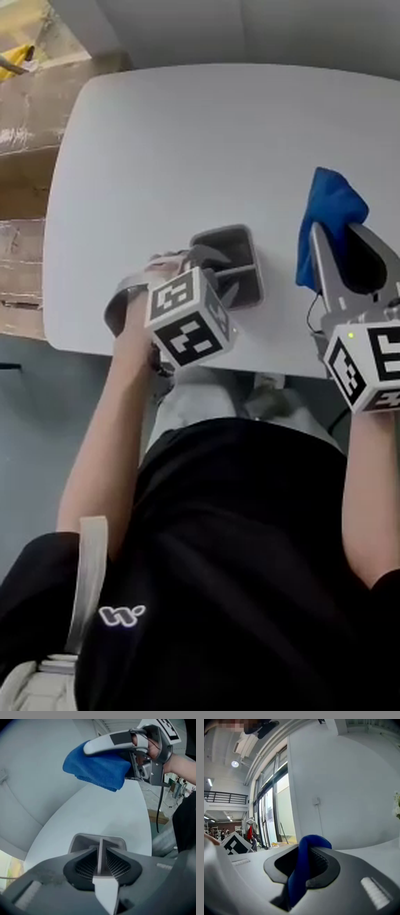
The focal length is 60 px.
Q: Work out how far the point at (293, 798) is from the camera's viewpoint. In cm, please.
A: 79.2 cm
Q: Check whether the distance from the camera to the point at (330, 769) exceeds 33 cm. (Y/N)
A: Y
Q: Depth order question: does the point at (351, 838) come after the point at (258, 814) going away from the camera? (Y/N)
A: N
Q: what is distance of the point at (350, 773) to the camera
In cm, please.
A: 40.1 cm
